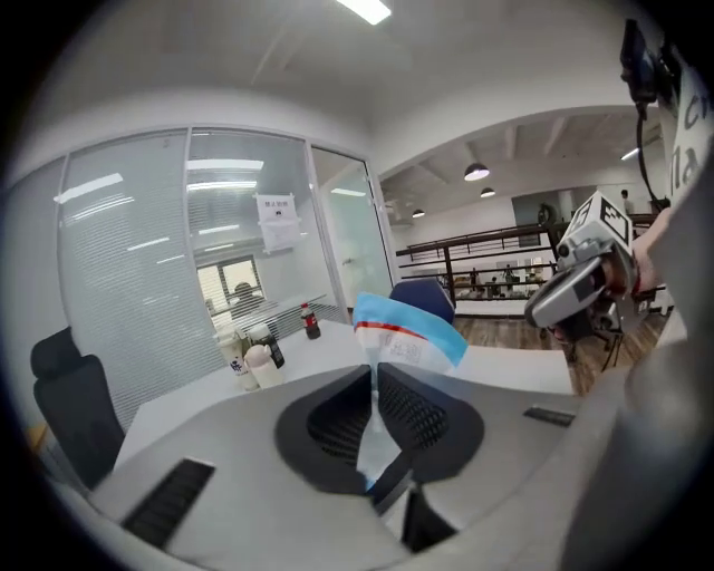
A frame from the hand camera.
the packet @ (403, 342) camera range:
0.117 m
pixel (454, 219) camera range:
4.670 m
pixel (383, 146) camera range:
1.958 m
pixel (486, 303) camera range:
1.976 m
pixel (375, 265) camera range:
2.123 m
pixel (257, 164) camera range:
1.078 m
